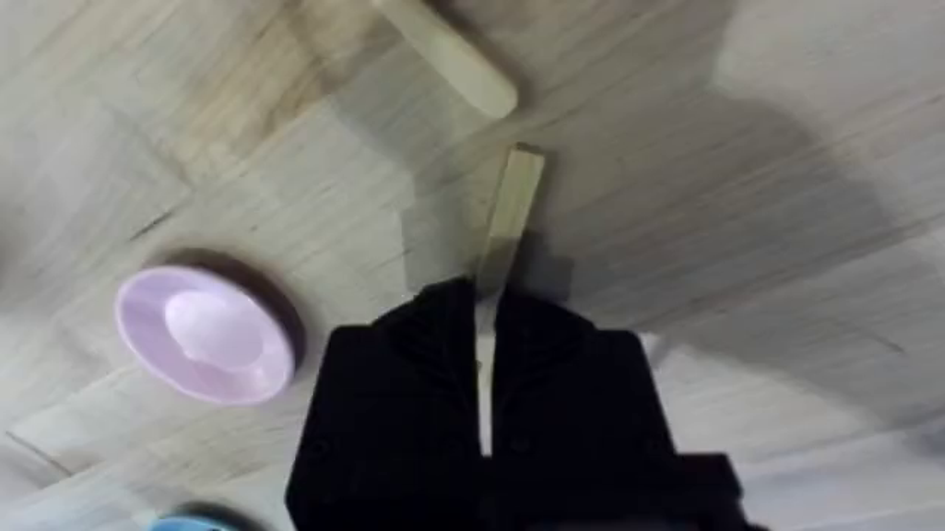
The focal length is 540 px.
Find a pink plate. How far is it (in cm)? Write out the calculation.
Location: (208, 332)
Endpoints: (123, 284), (287, 387)
Size in pixels = sqrt((287 - 123)**2 + (387 - 284)**2) = 194 px
Real size ~ 7.8 cm
Distance from the camera = focal length * real size / size in pixels = 540 * 7.8 / 194 = 21.7 cm
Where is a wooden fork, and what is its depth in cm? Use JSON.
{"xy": [510, 214], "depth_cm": 19.3}
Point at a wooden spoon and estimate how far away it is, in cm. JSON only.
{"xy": [445, 52], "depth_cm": 15.8}
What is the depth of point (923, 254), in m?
0.17
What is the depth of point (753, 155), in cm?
16.5
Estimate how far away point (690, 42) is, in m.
0.15
